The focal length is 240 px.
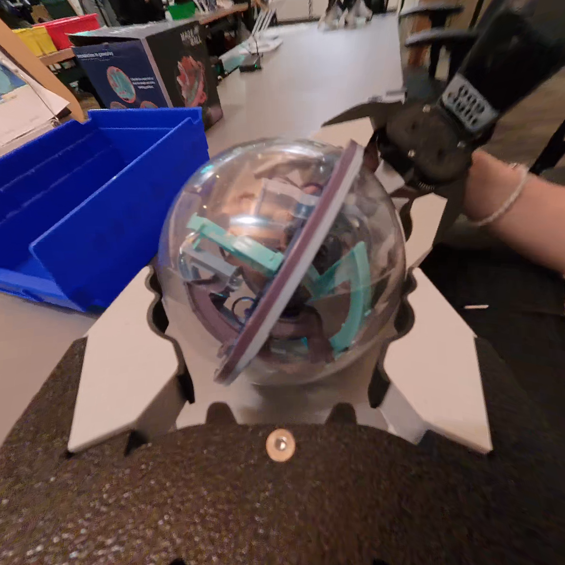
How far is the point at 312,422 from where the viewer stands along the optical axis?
178 mm

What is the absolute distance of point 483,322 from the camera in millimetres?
270

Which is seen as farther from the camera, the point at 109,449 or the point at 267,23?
the point at 267,23

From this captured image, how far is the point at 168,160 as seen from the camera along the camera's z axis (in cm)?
29.4

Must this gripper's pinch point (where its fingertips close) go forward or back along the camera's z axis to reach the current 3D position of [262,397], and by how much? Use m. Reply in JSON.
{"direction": "forward", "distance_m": 0.039}

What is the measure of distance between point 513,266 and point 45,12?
5493mm

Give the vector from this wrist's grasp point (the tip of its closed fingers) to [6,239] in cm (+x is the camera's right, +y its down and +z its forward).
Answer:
(-35.9, -4.1, 15.6)

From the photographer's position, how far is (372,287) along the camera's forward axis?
0.109m

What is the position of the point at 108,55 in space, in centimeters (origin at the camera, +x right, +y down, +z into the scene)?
(-30.0, -39.2, 40.9)

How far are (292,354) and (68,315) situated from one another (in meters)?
0.291

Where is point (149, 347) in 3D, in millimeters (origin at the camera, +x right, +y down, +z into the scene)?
(-43, 21, 77)

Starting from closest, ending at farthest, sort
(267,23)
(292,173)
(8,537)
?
1. (8,537)
2. (292,173)
3. (267,23)

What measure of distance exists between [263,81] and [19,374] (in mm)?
909

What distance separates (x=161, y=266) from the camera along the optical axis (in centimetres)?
12.0

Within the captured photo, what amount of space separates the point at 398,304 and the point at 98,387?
0.127 meters

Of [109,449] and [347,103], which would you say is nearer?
[109,449]

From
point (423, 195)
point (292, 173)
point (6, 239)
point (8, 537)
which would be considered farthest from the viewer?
point (6, 239)

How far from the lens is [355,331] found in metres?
0.111

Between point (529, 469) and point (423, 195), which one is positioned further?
point (423, 195)

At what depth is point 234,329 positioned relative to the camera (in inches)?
4.07

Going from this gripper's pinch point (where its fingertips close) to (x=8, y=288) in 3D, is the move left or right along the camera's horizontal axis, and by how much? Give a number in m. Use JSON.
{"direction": "left", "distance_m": 0.292}

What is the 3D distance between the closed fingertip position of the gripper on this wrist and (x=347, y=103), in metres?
0.598

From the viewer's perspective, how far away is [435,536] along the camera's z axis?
0.039 metres

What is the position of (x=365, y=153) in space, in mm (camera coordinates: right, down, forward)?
(69, -108, 198)

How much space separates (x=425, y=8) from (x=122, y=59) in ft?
4.195

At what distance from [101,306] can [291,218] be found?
0.880 feet

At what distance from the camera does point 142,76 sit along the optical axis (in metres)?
0.419
